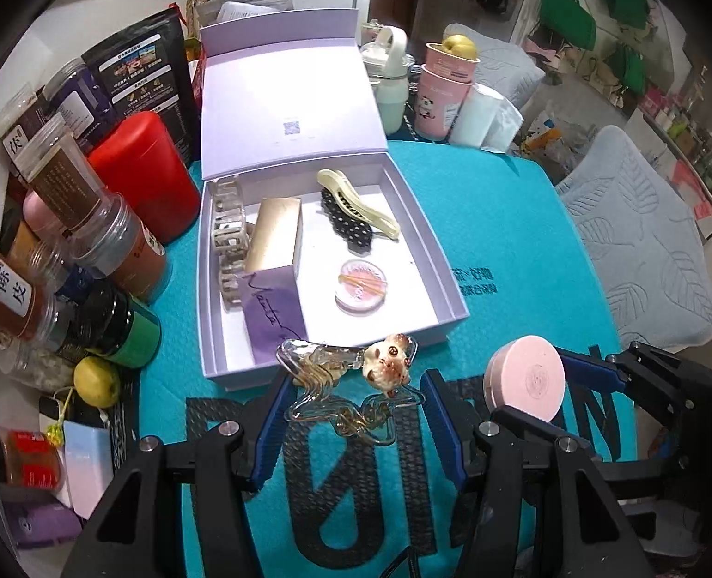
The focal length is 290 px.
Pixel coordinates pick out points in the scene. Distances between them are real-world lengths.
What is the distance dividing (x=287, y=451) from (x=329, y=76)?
431 mm

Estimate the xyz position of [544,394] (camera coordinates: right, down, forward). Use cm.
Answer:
(9.7, 5.3, 11.5)

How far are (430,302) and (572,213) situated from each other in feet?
1.420

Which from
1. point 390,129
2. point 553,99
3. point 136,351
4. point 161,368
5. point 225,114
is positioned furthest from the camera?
point 553,99

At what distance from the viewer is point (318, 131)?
0.295m

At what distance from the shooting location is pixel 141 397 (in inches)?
8.42

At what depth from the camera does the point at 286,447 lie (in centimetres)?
21.3

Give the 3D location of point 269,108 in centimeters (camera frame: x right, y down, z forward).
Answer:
(-10.4, -22.0, 28.3)

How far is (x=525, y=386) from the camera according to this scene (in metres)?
0.115

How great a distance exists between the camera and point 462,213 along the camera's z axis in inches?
13.88

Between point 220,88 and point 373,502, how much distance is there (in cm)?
49.3

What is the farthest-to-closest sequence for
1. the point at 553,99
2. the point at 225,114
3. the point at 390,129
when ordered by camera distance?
1. the point at 553,99
2. the point at 390,129
3. the point at 225,114

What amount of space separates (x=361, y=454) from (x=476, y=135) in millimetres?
500

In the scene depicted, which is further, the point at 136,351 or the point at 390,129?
the point at 390,129

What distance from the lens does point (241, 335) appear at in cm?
25.3

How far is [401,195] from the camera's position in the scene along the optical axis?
1.008 ft

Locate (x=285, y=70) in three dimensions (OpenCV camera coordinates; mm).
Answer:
(-92, -291, 286)

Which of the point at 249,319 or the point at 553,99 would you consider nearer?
the point at 249,319

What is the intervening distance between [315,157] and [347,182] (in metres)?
0.048

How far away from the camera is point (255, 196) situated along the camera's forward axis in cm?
31.8

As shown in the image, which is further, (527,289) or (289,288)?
(527,289)

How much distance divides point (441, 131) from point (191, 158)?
16.25 inches

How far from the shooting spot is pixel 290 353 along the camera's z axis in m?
0.097
